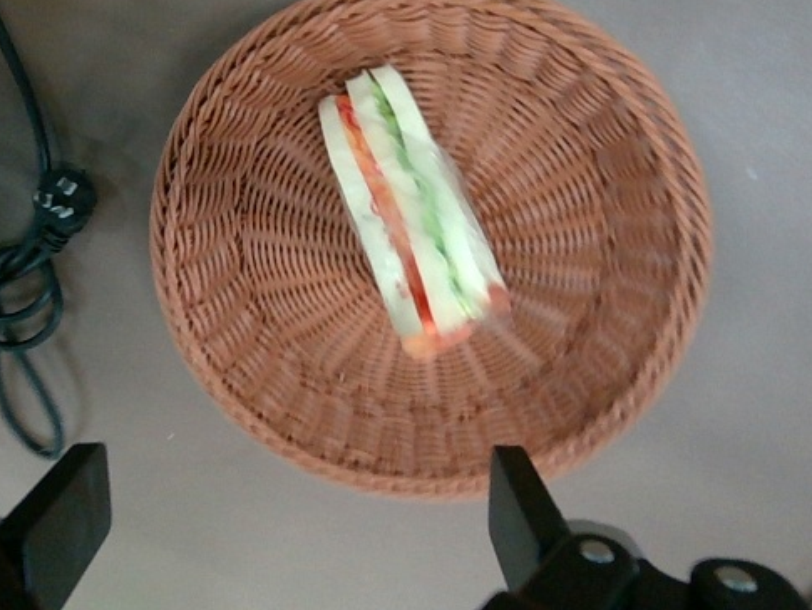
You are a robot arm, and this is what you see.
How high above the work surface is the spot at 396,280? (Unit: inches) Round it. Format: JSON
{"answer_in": 5}
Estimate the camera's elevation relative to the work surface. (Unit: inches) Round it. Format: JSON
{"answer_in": 15}
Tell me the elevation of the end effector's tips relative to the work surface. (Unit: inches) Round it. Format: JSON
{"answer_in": 10}
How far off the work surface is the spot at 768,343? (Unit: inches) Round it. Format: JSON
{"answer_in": 0}
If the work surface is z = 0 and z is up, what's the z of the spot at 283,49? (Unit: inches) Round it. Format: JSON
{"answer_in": 2}
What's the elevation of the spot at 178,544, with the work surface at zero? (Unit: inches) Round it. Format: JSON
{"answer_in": 0}
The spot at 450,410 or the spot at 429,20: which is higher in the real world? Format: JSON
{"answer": "spot at 429,20"}
